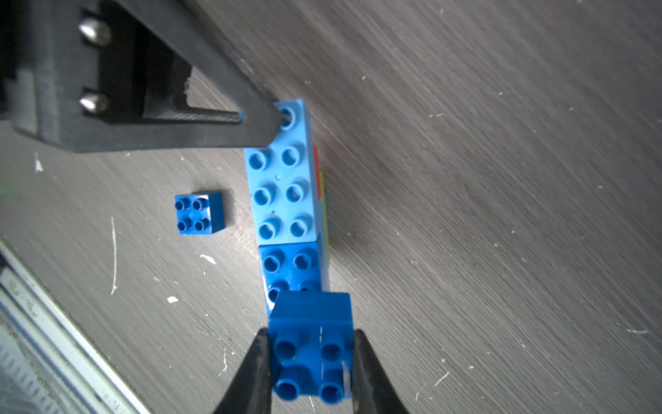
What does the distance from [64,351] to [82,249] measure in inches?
4.90

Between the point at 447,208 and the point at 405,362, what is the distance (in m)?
0.126

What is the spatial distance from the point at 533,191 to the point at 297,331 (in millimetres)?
185

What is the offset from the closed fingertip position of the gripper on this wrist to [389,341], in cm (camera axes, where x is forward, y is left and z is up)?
(10.1, -5.6, -5.4)

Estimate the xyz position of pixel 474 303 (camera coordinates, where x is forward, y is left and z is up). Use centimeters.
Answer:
(18.0, -11.9, -6.9)

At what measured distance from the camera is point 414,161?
0.174m

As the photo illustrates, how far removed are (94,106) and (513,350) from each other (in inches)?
11.11

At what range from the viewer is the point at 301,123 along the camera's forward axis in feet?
0.337

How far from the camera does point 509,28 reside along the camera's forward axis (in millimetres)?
153

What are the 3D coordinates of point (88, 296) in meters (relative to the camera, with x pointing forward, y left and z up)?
(0.249, 0.252, -0.089)

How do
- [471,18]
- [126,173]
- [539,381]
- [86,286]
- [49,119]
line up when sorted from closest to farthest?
[49,119]
[471,18]
[539,381]
[126,173]
[86,286]

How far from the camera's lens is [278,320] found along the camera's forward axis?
0.084 meters

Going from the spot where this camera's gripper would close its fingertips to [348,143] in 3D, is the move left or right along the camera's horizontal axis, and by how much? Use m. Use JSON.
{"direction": "right", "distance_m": 0.019}

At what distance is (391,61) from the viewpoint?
16.8cm

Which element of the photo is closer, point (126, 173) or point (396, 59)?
point (396, 59)

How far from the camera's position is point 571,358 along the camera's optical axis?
17.3cm

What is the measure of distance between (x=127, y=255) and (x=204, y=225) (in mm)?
114

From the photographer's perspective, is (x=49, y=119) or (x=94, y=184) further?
(x=94, y=184)

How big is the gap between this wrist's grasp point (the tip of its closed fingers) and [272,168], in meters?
0.073

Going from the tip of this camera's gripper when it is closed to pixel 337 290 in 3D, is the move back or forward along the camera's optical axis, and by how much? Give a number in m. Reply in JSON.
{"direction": "forward", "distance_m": 0.103}

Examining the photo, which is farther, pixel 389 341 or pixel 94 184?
pixel 94 184

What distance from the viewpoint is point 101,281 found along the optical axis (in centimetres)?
24.3

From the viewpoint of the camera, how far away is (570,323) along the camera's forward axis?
17.0 centimetres

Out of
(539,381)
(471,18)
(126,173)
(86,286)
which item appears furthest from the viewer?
(86,286)

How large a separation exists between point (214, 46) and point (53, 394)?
434mm

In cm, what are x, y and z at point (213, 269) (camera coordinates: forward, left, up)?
(21.7, 10.2, -5.4)

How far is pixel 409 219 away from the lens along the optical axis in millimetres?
180
